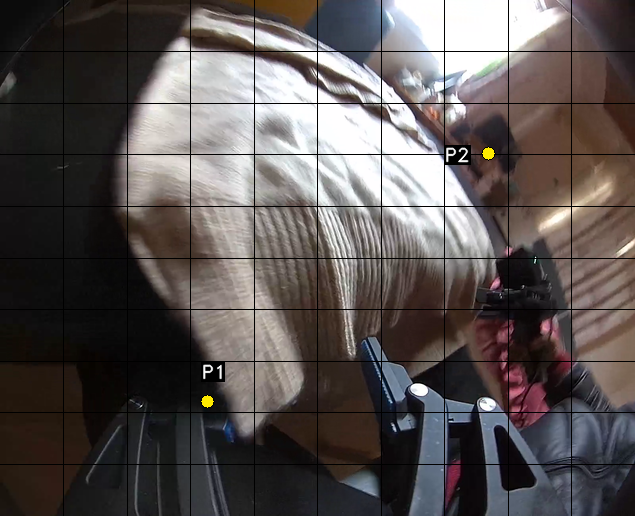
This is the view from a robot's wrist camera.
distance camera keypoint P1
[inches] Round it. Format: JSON {"value_in": 3}
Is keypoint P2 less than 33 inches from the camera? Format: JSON {"value": false}
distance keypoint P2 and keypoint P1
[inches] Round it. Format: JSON {"value_in": 109}
